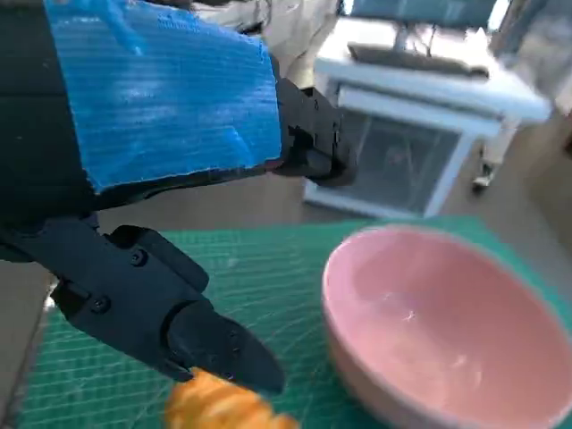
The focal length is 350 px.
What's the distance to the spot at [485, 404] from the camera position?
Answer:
Looks like 27 centimeters.
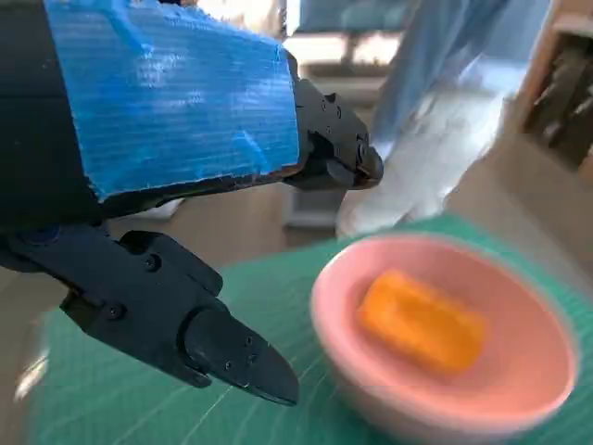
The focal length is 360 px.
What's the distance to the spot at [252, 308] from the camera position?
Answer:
Looks like 41 centimeters.
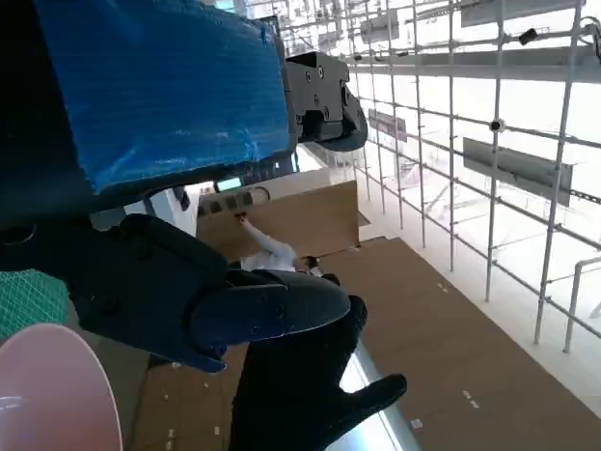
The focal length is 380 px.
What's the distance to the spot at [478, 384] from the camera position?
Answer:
Looks like 233 centimeters.
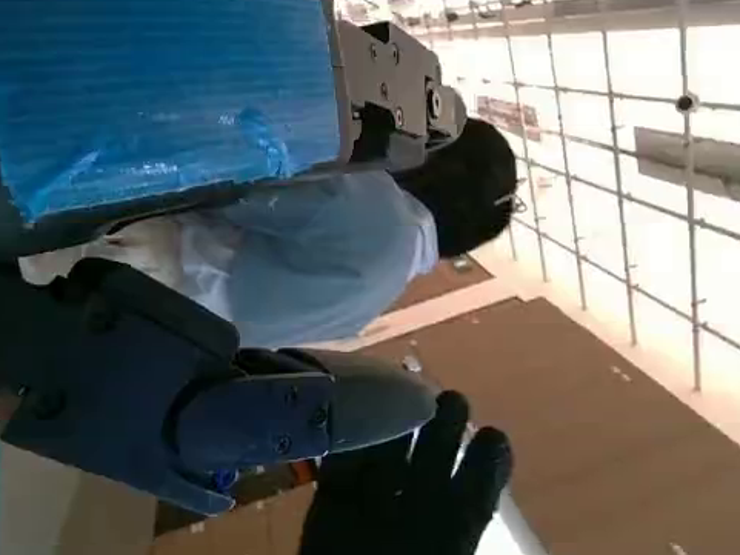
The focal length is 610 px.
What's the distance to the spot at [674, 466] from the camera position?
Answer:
Looks like 256 centimeters.
